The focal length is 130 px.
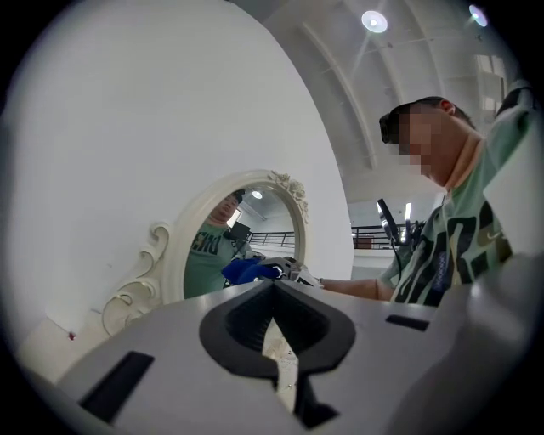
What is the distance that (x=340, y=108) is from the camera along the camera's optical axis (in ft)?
10.769

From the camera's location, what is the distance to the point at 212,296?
0.241 ft

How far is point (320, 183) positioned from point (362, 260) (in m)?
3.689

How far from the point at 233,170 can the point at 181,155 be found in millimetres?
152

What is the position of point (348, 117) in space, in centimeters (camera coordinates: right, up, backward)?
(263.2, 344.8, -339.1)

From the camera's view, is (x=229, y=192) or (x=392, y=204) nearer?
(x=229, y=192)

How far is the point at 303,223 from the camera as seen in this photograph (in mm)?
585

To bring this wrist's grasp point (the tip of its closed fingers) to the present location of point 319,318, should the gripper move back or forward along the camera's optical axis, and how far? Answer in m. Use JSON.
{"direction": "back", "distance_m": 0.050}

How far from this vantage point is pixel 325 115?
358.2 centimetres

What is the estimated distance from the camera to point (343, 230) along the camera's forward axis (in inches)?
51.00

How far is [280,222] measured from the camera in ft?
1.817

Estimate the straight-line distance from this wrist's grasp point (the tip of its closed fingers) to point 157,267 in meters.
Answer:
0.266

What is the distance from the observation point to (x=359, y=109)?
3062mm

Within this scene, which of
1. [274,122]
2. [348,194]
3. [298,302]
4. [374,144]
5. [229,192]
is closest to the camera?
[298,302]

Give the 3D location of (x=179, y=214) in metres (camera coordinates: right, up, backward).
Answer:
(-0.215, 0.006, -0.258)

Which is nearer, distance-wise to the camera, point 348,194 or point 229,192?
point 229,192

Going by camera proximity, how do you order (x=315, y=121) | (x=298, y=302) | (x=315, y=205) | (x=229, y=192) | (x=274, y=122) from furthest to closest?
(x=315, y=121), (x=315, y=205), (x=274, y=122), (x=229, y=192), (x=298, y=302)

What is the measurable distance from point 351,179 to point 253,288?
20.228 feet

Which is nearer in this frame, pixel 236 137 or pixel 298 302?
pixel 298 302

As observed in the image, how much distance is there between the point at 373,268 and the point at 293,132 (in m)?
4.229

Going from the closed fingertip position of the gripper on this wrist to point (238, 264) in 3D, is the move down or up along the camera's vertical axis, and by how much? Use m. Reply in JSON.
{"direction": "down", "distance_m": 0.094}

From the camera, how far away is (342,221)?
127.1 cm

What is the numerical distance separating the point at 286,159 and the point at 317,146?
60.5 centimetres

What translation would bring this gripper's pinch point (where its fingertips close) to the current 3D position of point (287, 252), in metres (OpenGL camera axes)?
(0.060, -0.111, -0.462)

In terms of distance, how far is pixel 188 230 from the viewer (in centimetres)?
25.4

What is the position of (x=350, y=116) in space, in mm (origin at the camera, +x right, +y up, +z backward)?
(2684, 3468, -3351)

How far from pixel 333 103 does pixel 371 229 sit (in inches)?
180.19
